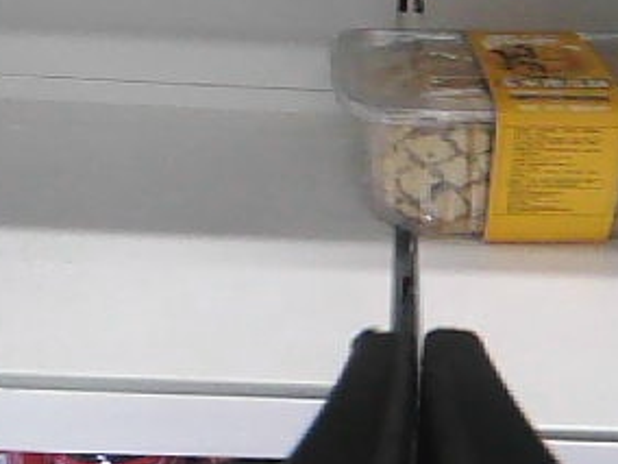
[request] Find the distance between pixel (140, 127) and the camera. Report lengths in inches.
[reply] 30.9 inches
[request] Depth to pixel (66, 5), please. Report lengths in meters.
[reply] 0.799 meters
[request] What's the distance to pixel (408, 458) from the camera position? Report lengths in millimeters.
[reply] 94 millimeters
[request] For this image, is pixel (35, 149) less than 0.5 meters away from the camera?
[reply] nope
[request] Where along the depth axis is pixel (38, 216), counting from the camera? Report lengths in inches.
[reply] 26.2 inches
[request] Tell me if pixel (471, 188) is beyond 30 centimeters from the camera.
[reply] yep
